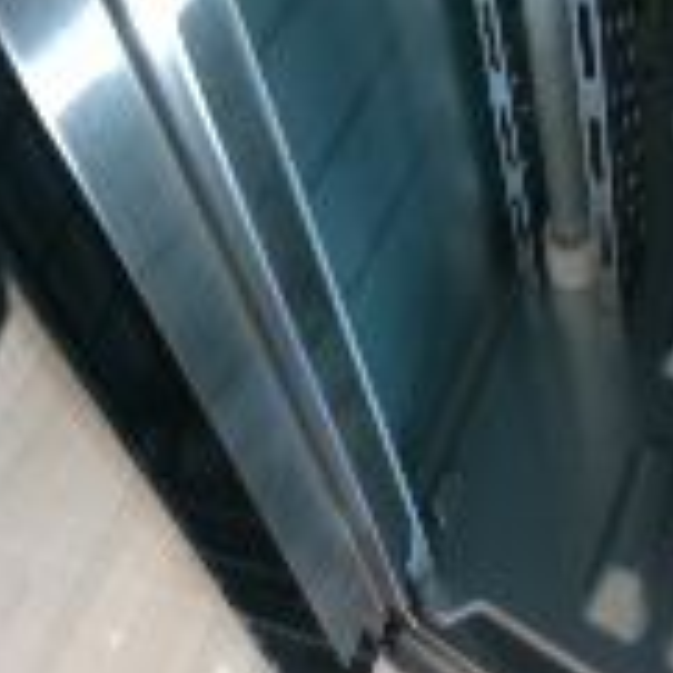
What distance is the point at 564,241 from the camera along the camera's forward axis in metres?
0.199

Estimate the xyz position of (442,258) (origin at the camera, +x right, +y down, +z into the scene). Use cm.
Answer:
(2.8, -1.6, 18.5)

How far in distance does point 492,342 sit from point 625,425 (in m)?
0.041

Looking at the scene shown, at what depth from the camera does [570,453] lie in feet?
0.601

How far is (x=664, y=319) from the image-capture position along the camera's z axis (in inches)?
7.51

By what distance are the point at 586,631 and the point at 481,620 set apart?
0.080ft

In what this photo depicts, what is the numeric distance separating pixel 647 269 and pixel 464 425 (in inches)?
2.47

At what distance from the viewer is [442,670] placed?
0.172m

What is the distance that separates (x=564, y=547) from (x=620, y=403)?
3.4 centimetres

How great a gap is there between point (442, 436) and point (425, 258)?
4.1cm

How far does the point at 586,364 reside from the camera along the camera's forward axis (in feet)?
0.633

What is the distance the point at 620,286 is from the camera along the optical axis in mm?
194

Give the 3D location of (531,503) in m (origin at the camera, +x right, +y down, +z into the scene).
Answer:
(0.051, 0.033, 0.180)

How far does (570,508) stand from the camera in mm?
176

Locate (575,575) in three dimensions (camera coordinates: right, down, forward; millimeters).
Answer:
(58, 44, 168)

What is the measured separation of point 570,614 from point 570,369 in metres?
0.052

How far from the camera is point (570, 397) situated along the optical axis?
190 millimetres

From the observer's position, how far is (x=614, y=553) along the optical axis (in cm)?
16.8
